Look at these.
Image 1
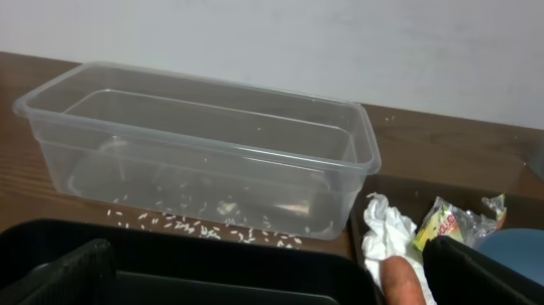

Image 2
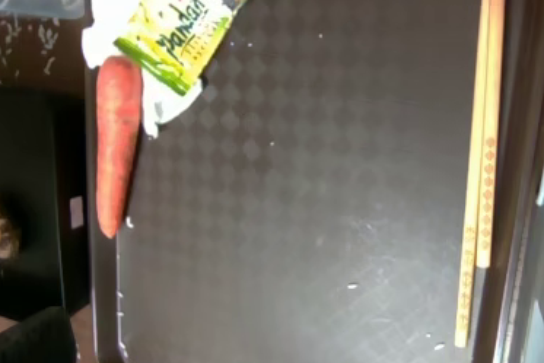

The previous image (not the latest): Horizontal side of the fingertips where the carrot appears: right
